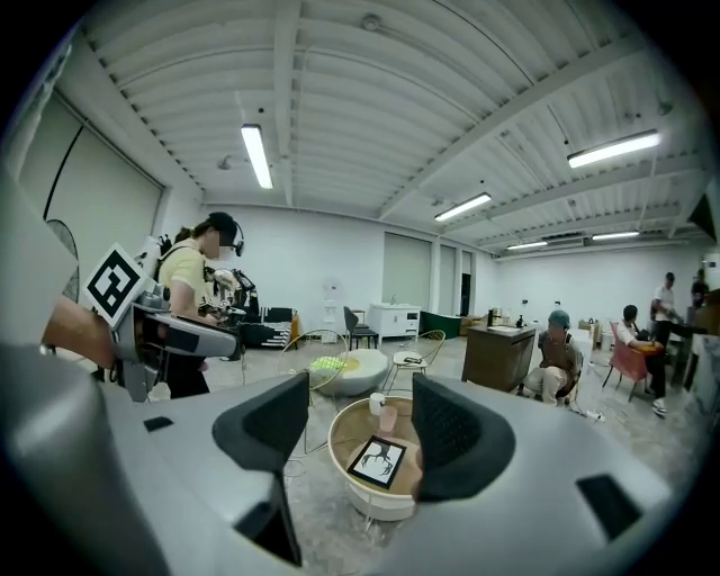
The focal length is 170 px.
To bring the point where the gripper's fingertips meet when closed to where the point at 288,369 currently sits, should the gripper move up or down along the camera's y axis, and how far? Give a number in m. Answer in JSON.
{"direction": "down", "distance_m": 0.913}

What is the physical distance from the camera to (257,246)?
2950 mm

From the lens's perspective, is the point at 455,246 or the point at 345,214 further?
the point at 455,246

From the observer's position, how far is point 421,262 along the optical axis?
430.8 cm

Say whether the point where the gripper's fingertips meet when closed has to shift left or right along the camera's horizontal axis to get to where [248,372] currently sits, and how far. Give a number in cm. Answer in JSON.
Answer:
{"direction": "left", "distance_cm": 132.1}

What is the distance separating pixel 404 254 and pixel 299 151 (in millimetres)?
3151

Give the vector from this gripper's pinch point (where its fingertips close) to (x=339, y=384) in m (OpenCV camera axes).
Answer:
(-0.174, 0.750, 1.284)

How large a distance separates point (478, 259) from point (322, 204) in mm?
4801

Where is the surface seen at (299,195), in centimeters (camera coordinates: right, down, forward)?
(-114.4, -187.1, 288.8)

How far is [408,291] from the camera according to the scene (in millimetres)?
4186

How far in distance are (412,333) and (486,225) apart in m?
3.18

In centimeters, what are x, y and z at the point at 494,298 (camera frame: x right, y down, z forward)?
(457.2, 18.9, 489.9)

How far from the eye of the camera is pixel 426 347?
321.6 cm

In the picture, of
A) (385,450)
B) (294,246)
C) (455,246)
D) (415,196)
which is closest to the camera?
(385,450)

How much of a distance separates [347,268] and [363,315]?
104.5 centimetres

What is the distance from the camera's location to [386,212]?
315.6cm

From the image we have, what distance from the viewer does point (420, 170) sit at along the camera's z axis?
2.06 meters

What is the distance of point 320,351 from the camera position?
270.2cm

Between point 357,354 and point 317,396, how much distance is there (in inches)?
29.08

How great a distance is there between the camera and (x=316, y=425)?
3.559 feet

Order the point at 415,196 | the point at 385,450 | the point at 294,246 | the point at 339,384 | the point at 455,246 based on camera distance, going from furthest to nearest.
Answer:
the point at 455,246 > the point at 294,246 > the point at 415,196 > the point at 339,384 > the point at 385,450

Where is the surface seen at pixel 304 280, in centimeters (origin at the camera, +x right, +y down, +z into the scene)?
(-109.3, -24.4, 325.3)

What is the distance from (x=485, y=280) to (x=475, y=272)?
1.916ft

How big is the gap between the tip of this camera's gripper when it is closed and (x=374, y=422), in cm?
94.4

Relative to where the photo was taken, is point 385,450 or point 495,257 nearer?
point 385,450

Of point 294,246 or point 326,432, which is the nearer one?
point 326,432

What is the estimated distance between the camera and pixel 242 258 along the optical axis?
2864 millimetres
